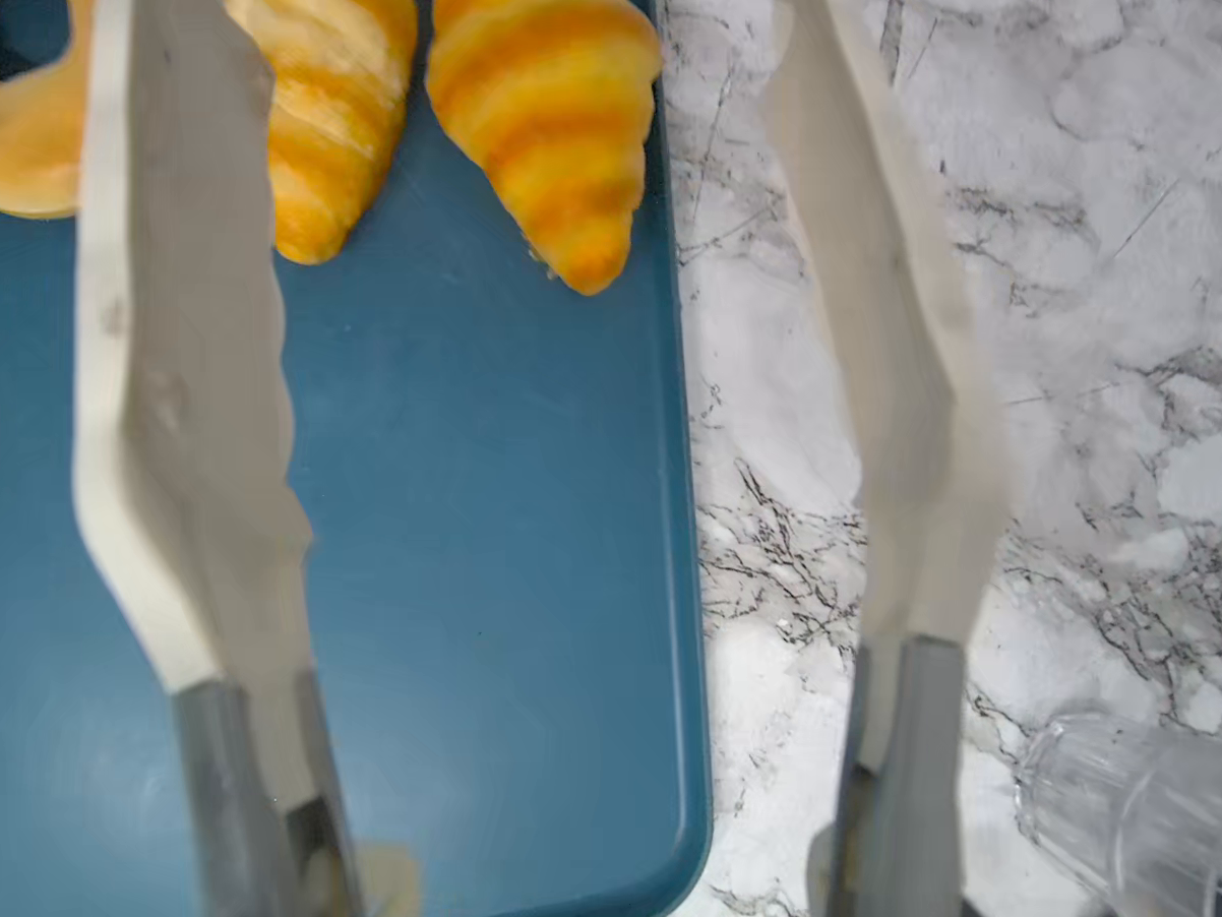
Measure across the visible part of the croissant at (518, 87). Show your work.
Actual span ≈ 7.6 cm
Opposite edges: (427, 84), (652, 92)
Span in pixels = √((652 - 427)² + (92 - 84)²) = 225 px
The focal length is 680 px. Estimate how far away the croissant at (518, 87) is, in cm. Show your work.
Distance = focal length · actual span / span in pixels = 680 · 7.6 / 225 = 23.0 cm
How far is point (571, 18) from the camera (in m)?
0.216
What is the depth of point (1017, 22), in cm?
30.8
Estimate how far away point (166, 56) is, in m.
0.078
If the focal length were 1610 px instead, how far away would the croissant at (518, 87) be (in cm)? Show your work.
Distance = focal length · actual span / span in pixels = 1610 · 7.6 / 225 = 54.4 cm
